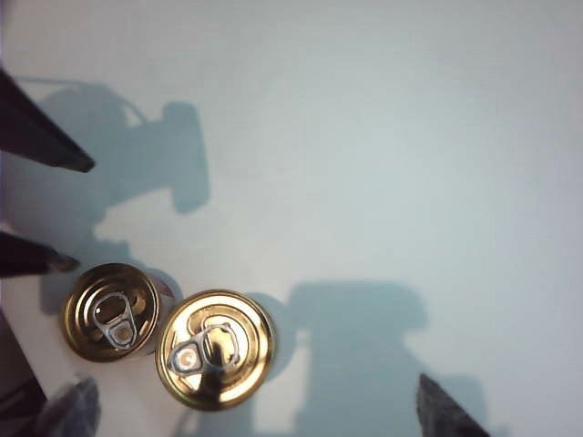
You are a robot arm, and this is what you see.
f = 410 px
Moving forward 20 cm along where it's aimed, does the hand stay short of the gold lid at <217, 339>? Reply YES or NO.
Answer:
NO
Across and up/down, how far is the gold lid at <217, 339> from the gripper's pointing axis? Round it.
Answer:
3 cm to the left, 7 cm down
